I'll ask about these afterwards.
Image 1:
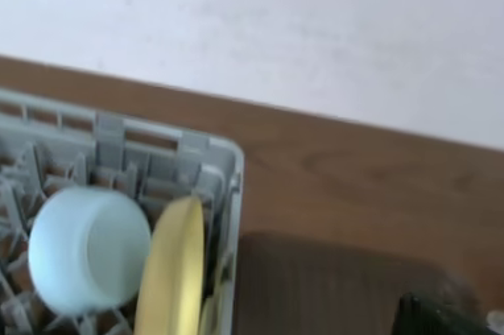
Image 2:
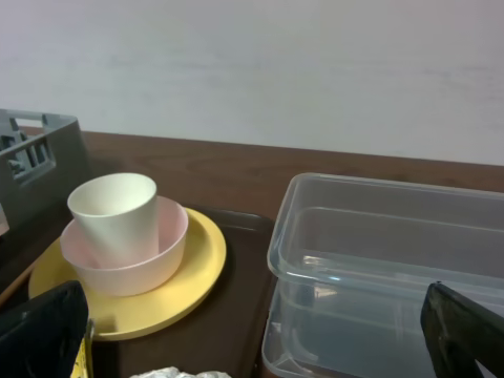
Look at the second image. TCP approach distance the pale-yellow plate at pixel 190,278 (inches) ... 7.5
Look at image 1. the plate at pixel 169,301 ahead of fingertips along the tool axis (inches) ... 4.6
